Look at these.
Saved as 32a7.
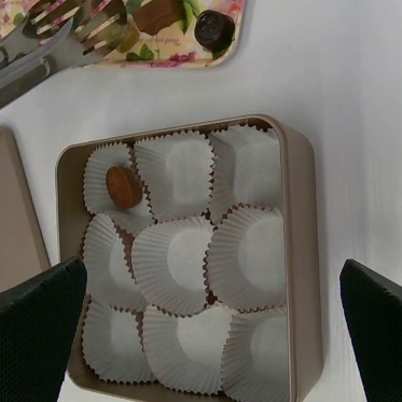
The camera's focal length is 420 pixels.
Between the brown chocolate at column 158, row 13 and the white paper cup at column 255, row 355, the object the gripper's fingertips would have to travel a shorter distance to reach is the white paper cup.
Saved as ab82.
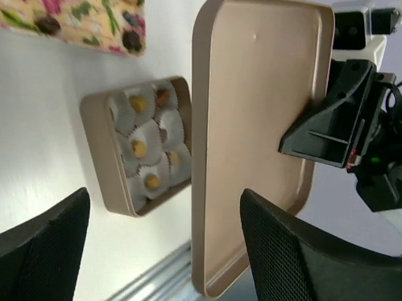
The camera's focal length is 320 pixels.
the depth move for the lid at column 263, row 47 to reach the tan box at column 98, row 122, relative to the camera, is farther
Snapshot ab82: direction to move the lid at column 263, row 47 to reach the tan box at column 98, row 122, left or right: left
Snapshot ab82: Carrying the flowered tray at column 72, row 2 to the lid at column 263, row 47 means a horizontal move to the right in the frame.
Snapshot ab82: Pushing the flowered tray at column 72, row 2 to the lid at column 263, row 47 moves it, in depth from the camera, closer
